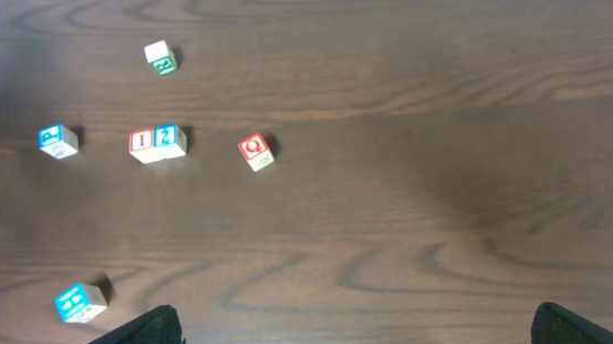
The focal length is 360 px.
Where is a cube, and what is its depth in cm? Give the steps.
Location: (79, 303)
Edge pixels: (70, 288), (90, 318)
Size in pixels = √((90 - 70)² + (318 - 288)²) = 36 px
True size ≈ 3.9 cm
Depth = focal length · true size / size in pixels = 360 · 3.9 / 36 = 39.0 cm
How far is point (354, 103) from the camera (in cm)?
49.7
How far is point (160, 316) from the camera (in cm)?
8.8
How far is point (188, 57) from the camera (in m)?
0.54
